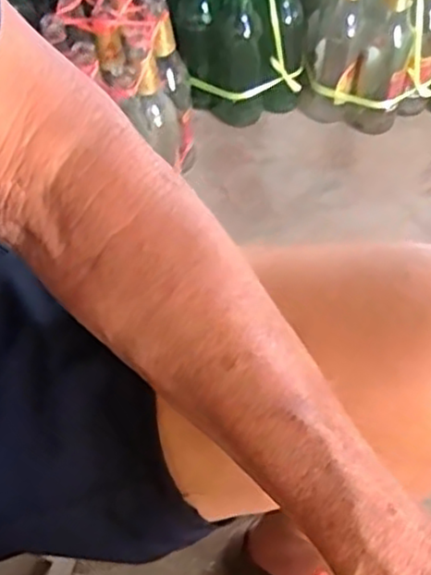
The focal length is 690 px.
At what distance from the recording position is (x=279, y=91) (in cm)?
115.4

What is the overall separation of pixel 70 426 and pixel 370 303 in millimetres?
175

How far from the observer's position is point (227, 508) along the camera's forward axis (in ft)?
1.308

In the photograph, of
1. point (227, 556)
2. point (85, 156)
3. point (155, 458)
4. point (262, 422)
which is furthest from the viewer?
point (227, 556)

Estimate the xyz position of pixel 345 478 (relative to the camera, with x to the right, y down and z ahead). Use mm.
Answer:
(49, 72, 251)

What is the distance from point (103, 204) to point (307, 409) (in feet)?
0.390

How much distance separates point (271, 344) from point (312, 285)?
0.068 metres

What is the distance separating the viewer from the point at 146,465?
1.236 ft

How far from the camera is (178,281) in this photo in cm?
27.9

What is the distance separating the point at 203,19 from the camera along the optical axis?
1066 millimetres

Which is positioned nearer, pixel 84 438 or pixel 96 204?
pixel 96 204

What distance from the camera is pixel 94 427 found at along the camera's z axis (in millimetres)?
371

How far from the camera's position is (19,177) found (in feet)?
0.973

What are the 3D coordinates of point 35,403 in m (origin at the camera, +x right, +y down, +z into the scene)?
(-0.100, 0.065, 0.376)

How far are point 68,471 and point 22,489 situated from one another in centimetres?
3.1

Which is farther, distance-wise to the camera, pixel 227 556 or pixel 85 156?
pixel 227 556

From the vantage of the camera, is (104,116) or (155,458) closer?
(104,116)

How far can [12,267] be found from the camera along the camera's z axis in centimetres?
41.1

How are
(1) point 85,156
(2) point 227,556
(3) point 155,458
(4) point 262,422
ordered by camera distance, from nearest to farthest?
1. (4) point 262,422
2. (1) point 85,156
3. (3) point 155,458
4. (2) point 227,556

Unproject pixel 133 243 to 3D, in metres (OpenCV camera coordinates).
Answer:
(-0.034, -0.018, 0.286)

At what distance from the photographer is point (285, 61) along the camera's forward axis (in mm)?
1084

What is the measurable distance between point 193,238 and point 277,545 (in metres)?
0.472

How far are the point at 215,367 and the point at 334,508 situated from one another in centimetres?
7.1
